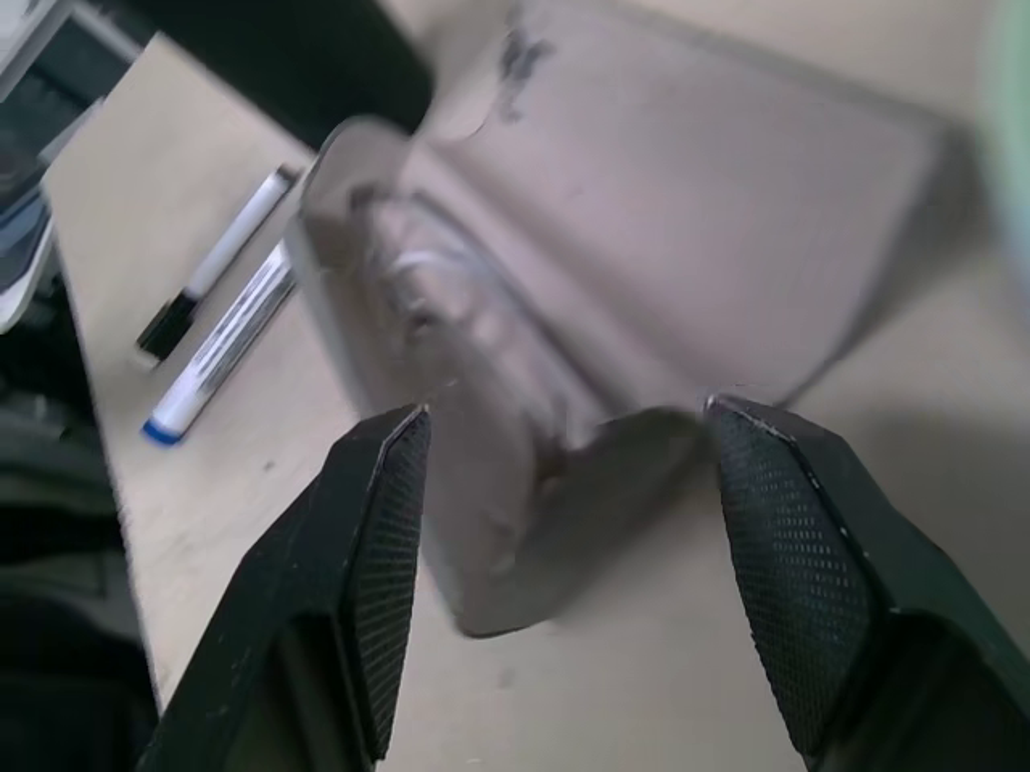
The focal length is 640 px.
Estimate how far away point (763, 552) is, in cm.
8.0
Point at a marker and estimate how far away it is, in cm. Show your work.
Pixel: (173, 320)
Edges: (143, 360), (288, 167)
Apparent size = sqrt((288 - 143)^2 + (360 - 167)^2) = 241 px
Real size: about 11.1 cm
Depth = focal length * real size / apparent size = 640 * 11.1 / 241 = 29.5 cm
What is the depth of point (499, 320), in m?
0.155
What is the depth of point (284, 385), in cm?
22.5
